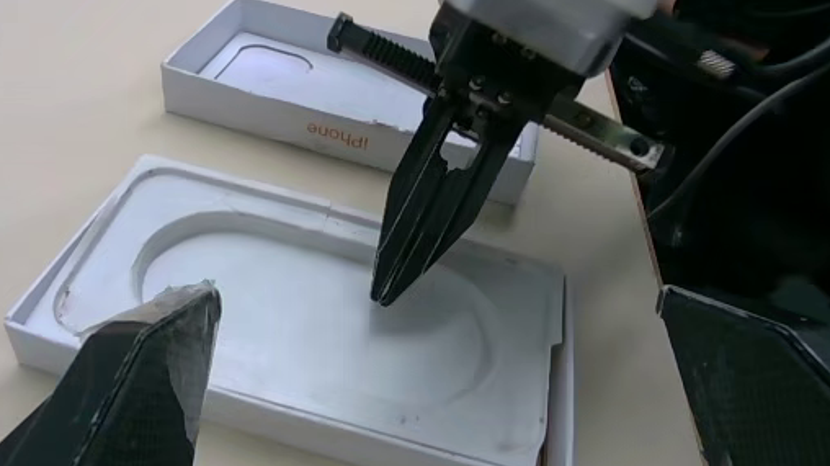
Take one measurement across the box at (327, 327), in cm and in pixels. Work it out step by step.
True size ~ 18.5 cm
Edges: (64, 250), (573, 400)
Size in the image = sqrt((573 - 64)**2 + (400 - 250)**2) = 531 px
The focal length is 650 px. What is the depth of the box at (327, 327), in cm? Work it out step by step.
Depth = focal length * true size / size in the image = 650 * 18.5 / 531 = 22.6 cm
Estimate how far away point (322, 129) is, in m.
0.317
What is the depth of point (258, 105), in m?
0.317
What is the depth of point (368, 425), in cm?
20.3
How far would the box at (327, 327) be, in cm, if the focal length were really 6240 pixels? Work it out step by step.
Depth = focal length * true size / size in the image = 6240 * 18.5 / 531 = 217.4 cm
